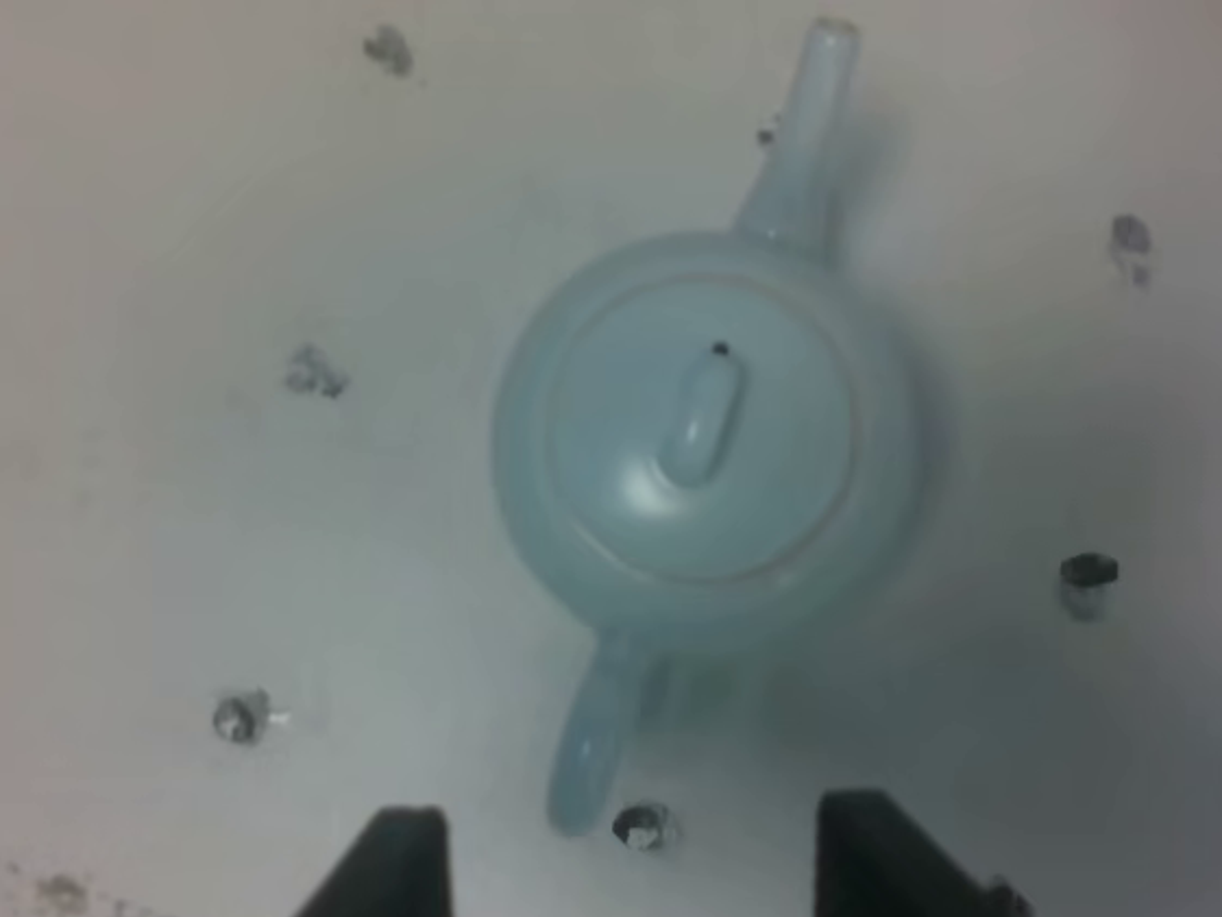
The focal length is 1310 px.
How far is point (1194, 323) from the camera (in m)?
0.263
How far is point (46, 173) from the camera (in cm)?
28.4
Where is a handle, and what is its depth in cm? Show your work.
Location: (606, 706)
Endpoints: (565, 723), (624, 744)
Size in pixels = sqrt((624 - 565)^2 + (744 - 723)^2) = 63 px
Actual size: about 1.3 cm
Depth = focal length * actual size / size in pixels = 1310 * 1.3 / 63 = 27.0 cm
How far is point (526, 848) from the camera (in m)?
0.265
